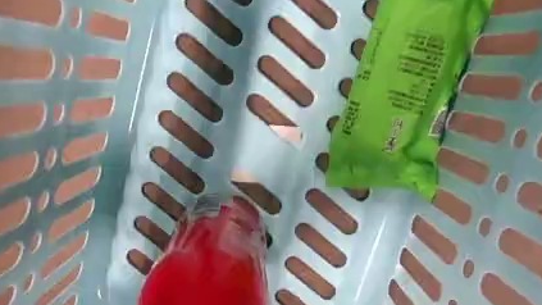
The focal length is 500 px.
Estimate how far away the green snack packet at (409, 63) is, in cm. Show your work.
Real span ≈ 4.7 cm
Opposite edges: (365, 50), (460, 80)
Span in pixels = √((460 - 365)² + (80 - 50)²) = 100 px
Distance from the camera = focal length × real span / span in pixels = 500 × 4.7 / 100 = 23.5 cm
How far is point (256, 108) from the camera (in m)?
0.28
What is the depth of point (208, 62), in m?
0.28
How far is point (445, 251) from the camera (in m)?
0.23
